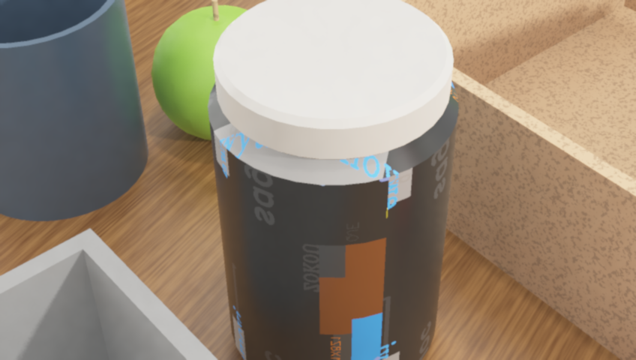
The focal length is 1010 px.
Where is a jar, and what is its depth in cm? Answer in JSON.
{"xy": [333, 177], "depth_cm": 28.7}
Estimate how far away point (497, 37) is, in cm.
48.2
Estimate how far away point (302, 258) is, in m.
0.309
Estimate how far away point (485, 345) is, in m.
0.380
